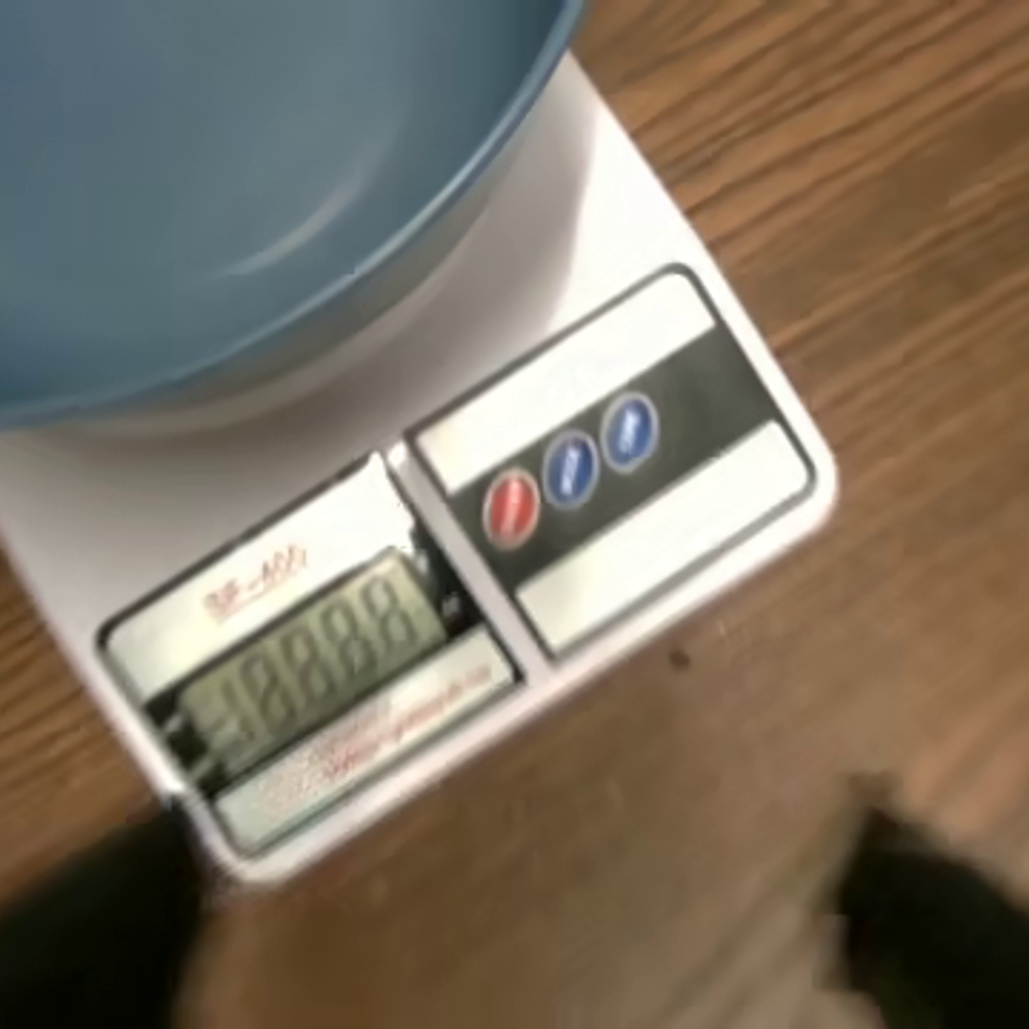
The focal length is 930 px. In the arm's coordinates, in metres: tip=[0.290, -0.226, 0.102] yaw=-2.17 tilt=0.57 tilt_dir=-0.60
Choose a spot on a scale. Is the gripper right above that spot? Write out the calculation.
Scale: at (338, 575)
Going straight down, the gripper lands at: (534, 730)
Gap right in the image ≈ -0.040 m
Gap up in the image ≈ 0.032 m
Image right, in the arm's axes = (cos(yaw), sin(yaw)) = (cos(-2.17), sin(-2.17)) = (-0.564, -0.826)
Image up, in the arm's axes = (-sin(yaw), cos(yaw)) = (0.826, -0.564)
Move = gap right × image right + gap up × image up = -0.040 × (-0.564, -0.826) + 0.032 × (0.826, -0.564) = (0.049, 0.015) m
New position = tip + move = (0.290, -0.226) + (0.049, 0.015) = (0.339, -0.211) m
Distance to move = √(0.049² + 0.015²) = 0.051 m
Lined up (within 0.02 m)? 0.051 ≥ 0.02, so no
